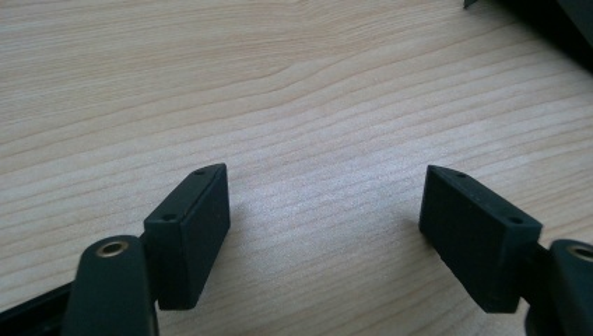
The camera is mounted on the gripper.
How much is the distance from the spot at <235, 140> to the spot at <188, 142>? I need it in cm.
2.0
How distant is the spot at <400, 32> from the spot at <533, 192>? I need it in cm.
10.0
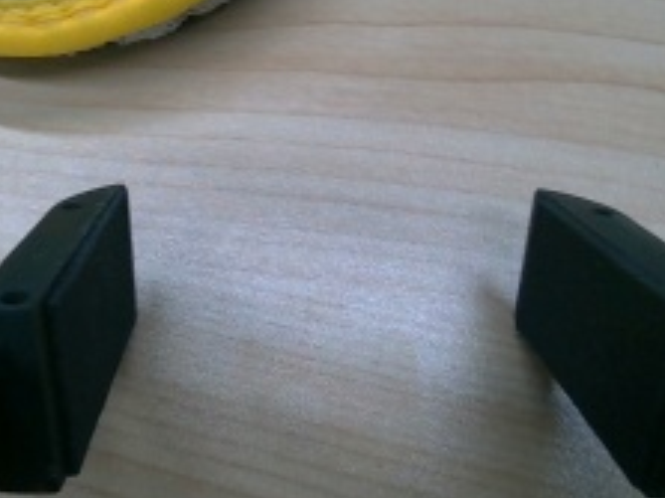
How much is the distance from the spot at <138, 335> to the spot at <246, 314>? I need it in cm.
1.9
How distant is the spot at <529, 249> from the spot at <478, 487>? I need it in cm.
3.9
